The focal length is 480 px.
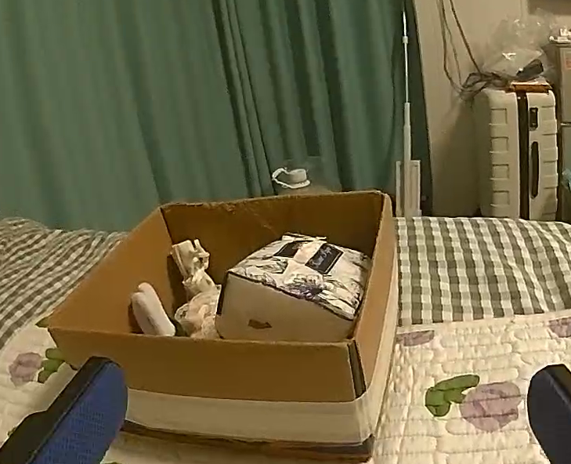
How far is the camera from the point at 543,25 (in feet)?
5.416

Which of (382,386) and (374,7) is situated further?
(374,7)

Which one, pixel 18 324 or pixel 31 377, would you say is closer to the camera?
pixel 31 377

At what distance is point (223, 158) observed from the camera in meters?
2.178

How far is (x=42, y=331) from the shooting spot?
1.516 ft

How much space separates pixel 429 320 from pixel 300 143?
1.991 m

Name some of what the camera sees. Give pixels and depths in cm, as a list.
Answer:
- wrapped soft pack (298, 286): 27.6 cm

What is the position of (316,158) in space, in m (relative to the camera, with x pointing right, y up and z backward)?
(0.146, 0.355, -2.323)

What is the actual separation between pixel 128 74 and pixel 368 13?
3.666 feet

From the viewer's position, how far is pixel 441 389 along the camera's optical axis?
1.084 feet

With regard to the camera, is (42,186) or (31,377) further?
(42,186)

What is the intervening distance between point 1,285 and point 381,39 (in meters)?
1.913

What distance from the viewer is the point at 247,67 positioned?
219.5 centimetres

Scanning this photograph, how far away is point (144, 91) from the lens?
161.9 centimetres

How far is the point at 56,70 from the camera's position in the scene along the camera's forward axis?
120.8 centimetres

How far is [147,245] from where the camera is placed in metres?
0.425

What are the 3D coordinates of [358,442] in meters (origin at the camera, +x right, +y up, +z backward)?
(0.043, -0.131, -0.277)

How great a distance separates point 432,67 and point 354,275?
1.912 metres
